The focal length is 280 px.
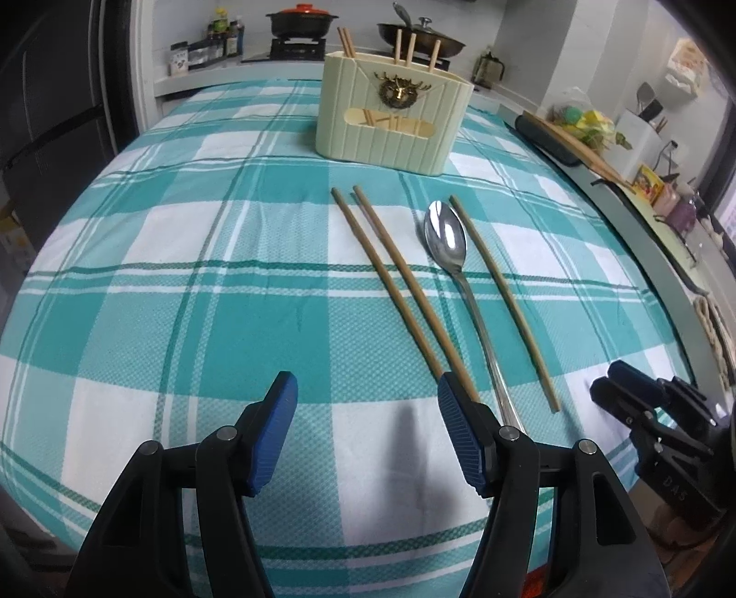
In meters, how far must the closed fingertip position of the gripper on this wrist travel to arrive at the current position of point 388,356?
0.032

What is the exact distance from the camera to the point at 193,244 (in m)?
0.187

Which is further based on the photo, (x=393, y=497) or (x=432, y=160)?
(x=432, y=160)

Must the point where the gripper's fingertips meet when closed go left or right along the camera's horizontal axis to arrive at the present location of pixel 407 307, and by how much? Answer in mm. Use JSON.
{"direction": "right", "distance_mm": 27}

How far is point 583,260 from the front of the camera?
0.272 metres

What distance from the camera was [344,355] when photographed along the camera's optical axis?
0.513 feet

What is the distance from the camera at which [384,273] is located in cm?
19.4

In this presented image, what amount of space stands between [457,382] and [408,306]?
0.263ft

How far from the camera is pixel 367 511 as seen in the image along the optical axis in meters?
0.106

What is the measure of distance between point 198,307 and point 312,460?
0.375 ft

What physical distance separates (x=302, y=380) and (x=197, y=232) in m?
0.150

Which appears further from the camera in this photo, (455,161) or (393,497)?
(455,161)

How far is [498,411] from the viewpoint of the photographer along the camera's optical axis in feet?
0.487

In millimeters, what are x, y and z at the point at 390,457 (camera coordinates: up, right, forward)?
(-75, 12, 125)

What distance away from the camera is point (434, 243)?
0.210 meters

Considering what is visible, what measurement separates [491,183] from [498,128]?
16.97 inches

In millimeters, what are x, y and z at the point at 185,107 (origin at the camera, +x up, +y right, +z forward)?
(416, -382, 400)

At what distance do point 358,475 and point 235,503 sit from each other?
0.268 ft

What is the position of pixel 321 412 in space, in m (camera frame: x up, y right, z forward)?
(-0.054, -0.022, 0.135)

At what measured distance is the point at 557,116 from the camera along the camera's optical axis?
65.7cm

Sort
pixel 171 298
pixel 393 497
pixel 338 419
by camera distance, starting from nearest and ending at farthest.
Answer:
1. pixel 393 497
2. pixel 338 419
3. pixel 171 298

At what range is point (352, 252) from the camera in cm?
20.6

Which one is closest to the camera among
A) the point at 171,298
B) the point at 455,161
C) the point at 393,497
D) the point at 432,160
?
the point at 393,497

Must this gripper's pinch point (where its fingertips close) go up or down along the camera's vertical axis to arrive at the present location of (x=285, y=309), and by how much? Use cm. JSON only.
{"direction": "up", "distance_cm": 3.2}

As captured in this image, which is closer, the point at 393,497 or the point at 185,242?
the point at 393,497

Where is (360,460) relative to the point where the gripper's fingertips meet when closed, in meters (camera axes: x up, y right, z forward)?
(-0.040, -0.002, -0.008)

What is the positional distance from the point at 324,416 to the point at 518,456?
96 mm
